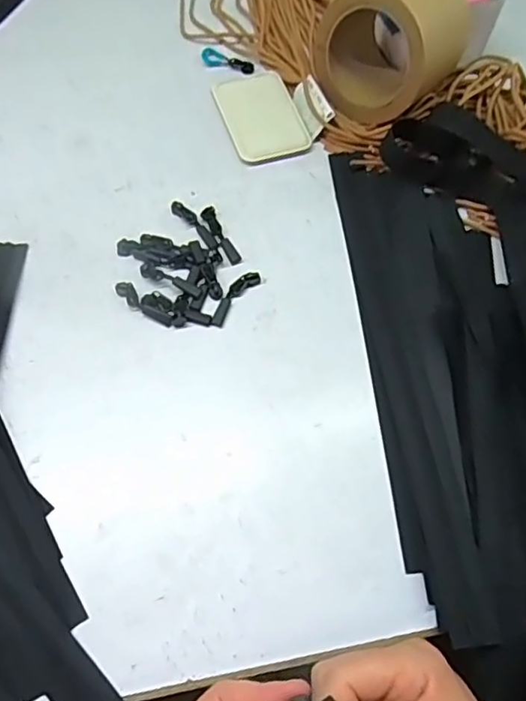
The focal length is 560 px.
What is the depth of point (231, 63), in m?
0.55
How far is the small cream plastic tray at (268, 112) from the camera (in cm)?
51.8
